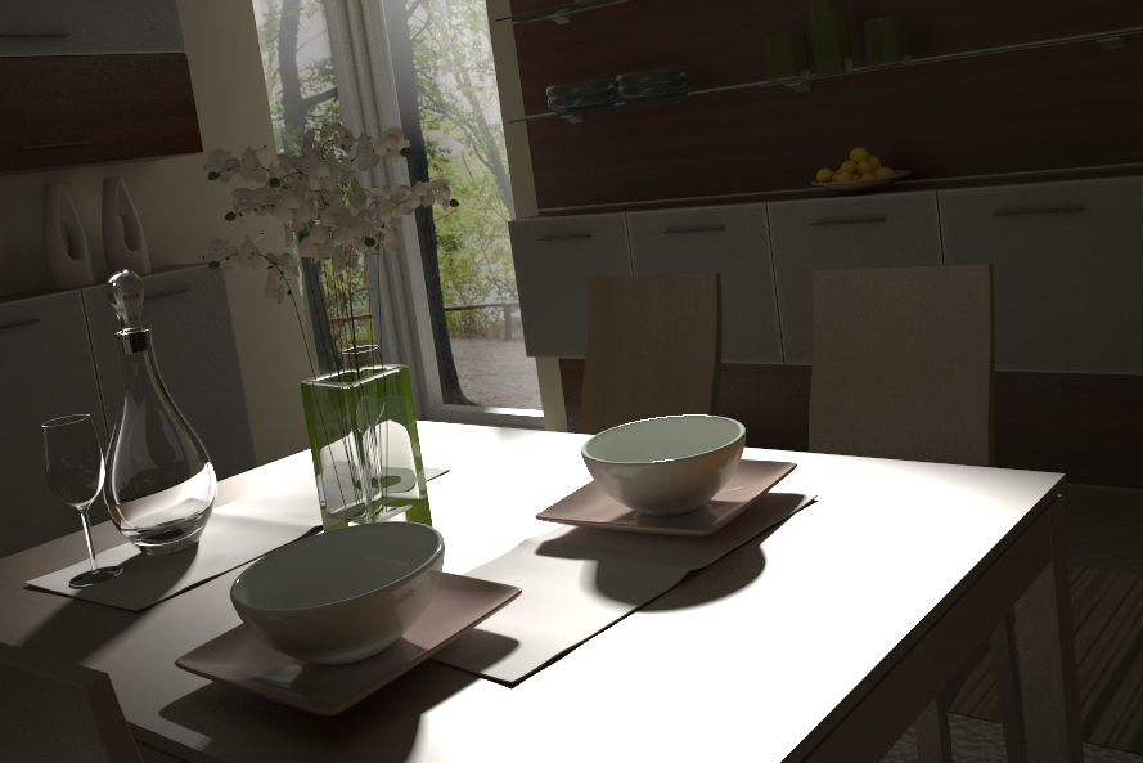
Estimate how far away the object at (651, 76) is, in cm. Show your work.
Edges: (616, 82), (686, 73)
Physical size ≈ 26.7 cm
Size in the image = sqrt((686 - 616)^2 + (82 - 73)^2) = 71 px
Focal length ≈ 1140 px
Depth = focal length * physical size / size in the image = 1140 * 26.7 / 71 = 428.7 cm
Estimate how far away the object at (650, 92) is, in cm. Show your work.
Edges: (619, 96), (689, 86)
Physical size ≈ 27.0 cm
Size in the image = sqrt((689 - 619)^2 + (96 - 86)^2) = 71 px
Depth = focal length * physical size / size in the image = 1140 * 27.0 / 71 = 433.5 cm
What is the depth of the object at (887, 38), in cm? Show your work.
Edges: (887, 16), (887, 63)
Physical size ≈ 15.4 cm
Size in the image = 63 - 16 = 47 px
Depth = focal length * physical size / size in the image = 1140 * 15.4 / 47 = 373.5 cm
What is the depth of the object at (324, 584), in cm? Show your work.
Edges: (236, 611), (444, 545)
Physical size ≈ 24.4 cm
Size in the image = sqrt((444 - 236)^2 + (611 - 545)^2) = 218 px
Depth = focal length * physical size / size in the image = 1140 * 24.4 / 218 = 127.6 cm
